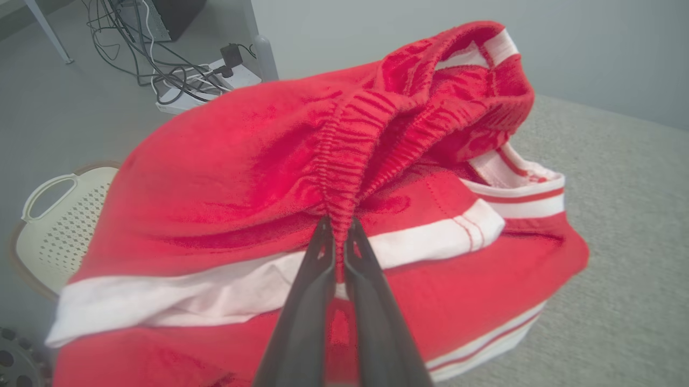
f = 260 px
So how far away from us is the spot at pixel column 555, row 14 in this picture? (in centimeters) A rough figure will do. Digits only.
39
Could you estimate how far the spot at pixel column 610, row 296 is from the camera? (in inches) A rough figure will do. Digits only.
6
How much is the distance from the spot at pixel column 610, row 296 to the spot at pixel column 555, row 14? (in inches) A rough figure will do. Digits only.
18
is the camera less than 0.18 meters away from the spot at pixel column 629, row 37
No
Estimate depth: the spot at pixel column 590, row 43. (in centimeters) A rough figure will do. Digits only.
40
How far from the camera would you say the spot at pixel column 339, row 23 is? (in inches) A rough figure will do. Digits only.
20
